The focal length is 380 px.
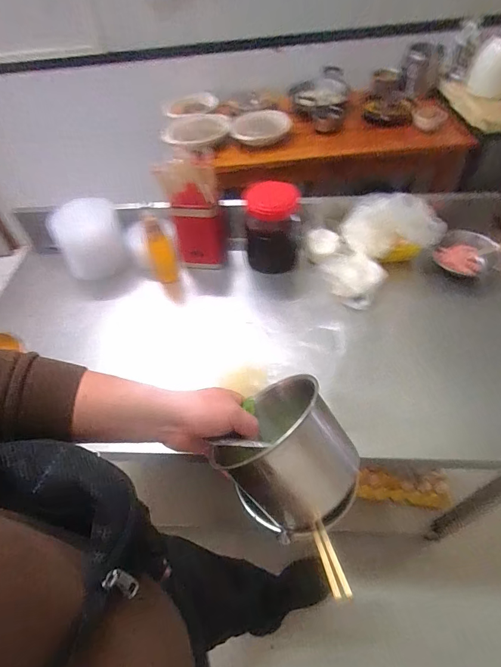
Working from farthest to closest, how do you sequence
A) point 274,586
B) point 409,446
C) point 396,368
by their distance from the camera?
1. point 274,586
2. point 396,368
3. point 409,446

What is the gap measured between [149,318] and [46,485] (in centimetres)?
59.9

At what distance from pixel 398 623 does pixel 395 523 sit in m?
0.267

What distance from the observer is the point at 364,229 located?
85.6 cm

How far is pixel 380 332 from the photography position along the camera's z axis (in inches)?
31.42

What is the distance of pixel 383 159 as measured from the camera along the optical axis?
1.590 m

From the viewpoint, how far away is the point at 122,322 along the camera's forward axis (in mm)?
895

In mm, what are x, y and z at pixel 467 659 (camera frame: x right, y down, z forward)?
(578, 870, 1009)

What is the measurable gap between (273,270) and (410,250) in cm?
31.8

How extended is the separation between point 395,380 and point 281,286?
34.1 centimetres

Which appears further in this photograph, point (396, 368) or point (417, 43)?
point (417, 43)

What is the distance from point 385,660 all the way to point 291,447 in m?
1.118

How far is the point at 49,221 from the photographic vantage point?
0.901 meters

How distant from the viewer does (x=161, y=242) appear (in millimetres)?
885

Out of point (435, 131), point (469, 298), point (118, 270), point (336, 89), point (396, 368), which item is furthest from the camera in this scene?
point (336, 89)

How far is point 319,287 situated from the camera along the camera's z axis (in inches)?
33.51

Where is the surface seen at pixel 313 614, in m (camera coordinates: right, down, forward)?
(0.192, 0.858, 1.153)

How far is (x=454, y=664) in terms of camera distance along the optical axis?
39.86 inches

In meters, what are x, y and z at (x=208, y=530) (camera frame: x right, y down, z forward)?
(-0.129, 0.606, 1.160)

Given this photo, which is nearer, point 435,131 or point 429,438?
point 429,438

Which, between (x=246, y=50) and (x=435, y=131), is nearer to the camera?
(x=435, y=131)

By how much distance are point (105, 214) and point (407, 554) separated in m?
1.333

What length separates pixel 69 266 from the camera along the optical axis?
955mm
